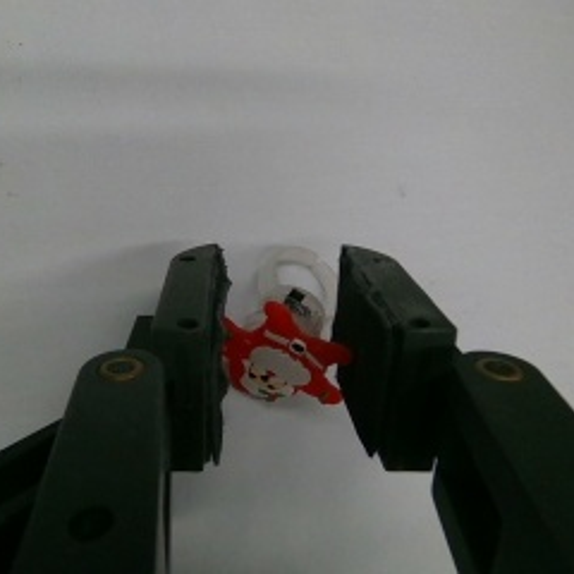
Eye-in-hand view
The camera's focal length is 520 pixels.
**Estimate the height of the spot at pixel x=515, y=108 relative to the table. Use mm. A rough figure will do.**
0

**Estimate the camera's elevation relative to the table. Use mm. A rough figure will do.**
110

